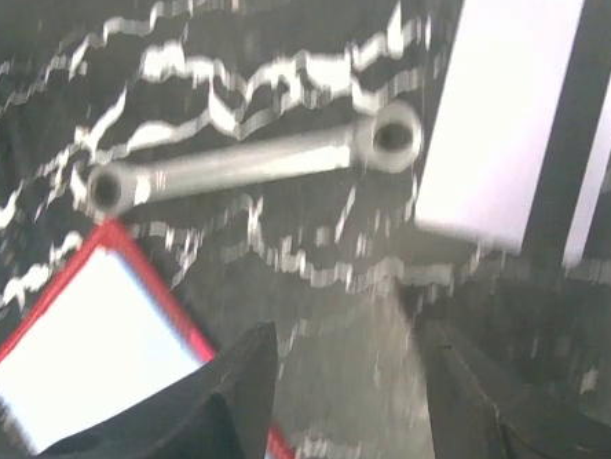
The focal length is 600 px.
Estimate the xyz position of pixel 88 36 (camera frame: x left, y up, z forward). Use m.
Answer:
(0.088, 0.079, 0.256)

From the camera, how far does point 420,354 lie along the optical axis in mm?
196

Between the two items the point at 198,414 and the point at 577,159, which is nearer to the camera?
the point at 198,414

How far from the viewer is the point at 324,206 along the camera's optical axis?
210 millimetres

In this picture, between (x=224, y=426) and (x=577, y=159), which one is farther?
(x=577, y=159)

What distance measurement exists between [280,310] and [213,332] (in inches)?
1.20

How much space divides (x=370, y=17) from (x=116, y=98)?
0.111 meters

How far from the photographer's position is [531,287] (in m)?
0.180

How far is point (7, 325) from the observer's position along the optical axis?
28.0 cm

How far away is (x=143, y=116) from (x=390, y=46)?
104 mm

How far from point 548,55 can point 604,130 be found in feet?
0.093

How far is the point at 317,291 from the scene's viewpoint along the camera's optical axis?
0.696ft

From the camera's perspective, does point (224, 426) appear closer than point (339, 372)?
Yes

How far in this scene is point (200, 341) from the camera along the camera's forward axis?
9.03 inches

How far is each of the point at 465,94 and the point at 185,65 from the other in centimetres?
11.0

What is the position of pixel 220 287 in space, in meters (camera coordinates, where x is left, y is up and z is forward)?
(0.032, -0.022, 0.230)

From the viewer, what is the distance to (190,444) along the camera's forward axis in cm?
7.6

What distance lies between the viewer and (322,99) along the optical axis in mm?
210

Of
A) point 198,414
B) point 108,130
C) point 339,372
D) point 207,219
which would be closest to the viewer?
point 198,414

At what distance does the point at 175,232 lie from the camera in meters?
0.239

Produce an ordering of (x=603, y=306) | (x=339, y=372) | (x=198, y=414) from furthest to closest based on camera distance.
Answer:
(x=339, y=372), (x=603, y=306), (x=198, y=414)

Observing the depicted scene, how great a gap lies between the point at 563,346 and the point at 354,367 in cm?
7.0

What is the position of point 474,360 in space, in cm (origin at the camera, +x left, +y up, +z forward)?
(-3.2, -2.5, 10.9)
